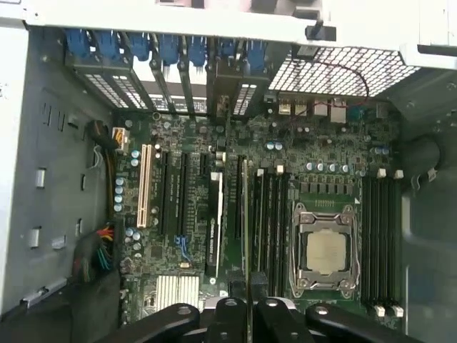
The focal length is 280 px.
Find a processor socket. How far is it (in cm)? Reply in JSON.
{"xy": [325, 250], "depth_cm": 30.5}
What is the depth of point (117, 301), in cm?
26.5
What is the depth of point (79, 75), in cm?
21.6
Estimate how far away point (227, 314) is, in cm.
10.6
